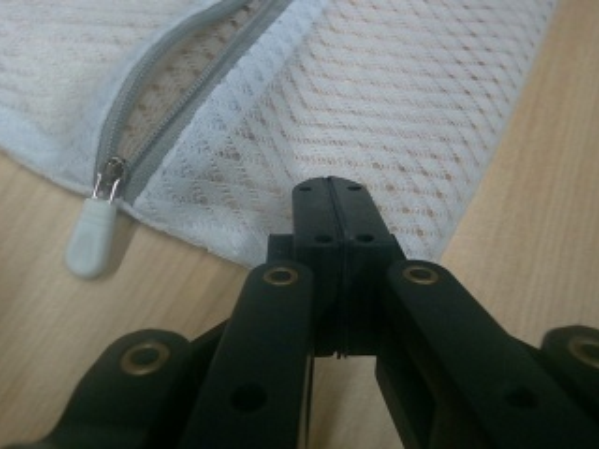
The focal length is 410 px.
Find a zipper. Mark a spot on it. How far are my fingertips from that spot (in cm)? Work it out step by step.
Where the fingertips would meet: at (317, 207), depth ≈ 10.8 cm
Zipper: at (126, 163), depth ≈ 10.9 cm
Forward = object depth - fingertip depth = 10.9 - 10.8 = 0.1 cm
Right of the fingertips ≈ -5.1 cm
Down from the fingertips ≈ -1.2 cm
Distance = √(forward² + right² + down²) = √(0.1² + (-5.1)² + (-1.2)²) = 5.2 cm
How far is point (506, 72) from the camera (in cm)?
13.7
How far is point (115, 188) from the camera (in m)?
0.11
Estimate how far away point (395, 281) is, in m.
0.07
